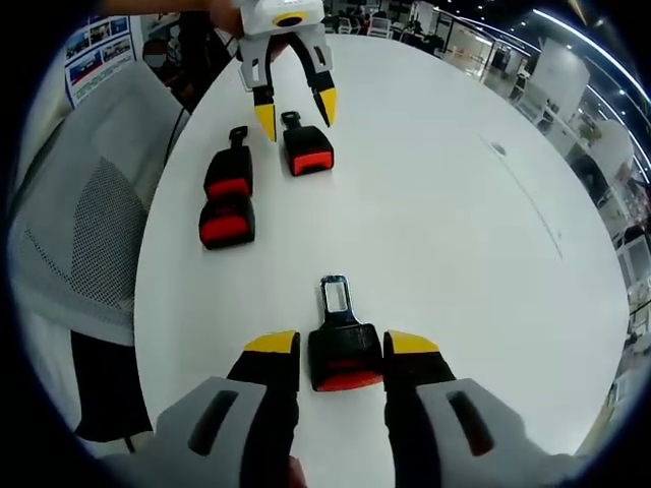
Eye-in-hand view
Question: depth from camera for the surface at <200, 277>
Answer in a sentence.
Answer: Judging by eye, the surface at <200, 277> is 17.5 centimeters from the camera.

Question: closer to camera: the surface at <403, 326> or the surface at <281, 75>? Answer in a sentence.
Answer: For the surface at <403, 326> versus the surface at <281, 75>, closer to the camera is the surface at <403, 326>.

Question: From this vantage point, how far off is the surface at <467, 129>? Answer in a sentence.
Answer: The distance from the camera to the surface at <467, 129> is 35.6 centimeters.

Question: Going by depth from the camera, is the surface at <436, 108> the nearer one relative to the surface at <211, 242>?
Answer: no

Question: What is the direct line distance between the surface at <352, 402> and the surface at <200, 277>? Answer in a sentence.
Answer: The distance of the surface at <352, 402> from the surface at <200, 277> is about 17.2 centimeters.

Question: Camera-to-surface at <352, 402> range? Answer in a sentence.
Answer: The camera's distance to the surface at <352, 402> comes out to 13.4 centimeters.

Question: Checking: how far is the surface at <403, 326> from the surface at <467, 129>? Answer in a sentence.
Answer: The straight-line distance between the surface at <403, 326> and the surface at <467, 129> is 44.1 centimeters.

